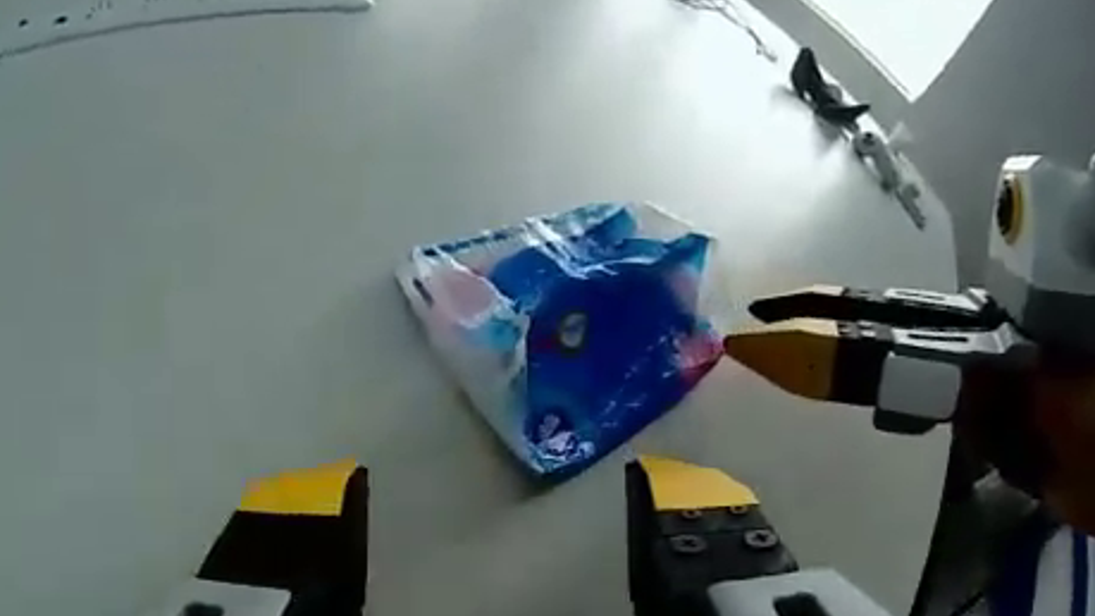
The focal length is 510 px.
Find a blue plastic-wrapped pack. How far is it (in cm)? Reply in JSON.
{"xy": [566, 323], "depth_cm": 19.3}
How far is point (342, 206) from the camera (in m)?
0.218
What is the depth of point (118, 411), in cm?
12.9
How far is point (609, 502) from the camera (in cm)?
17.4
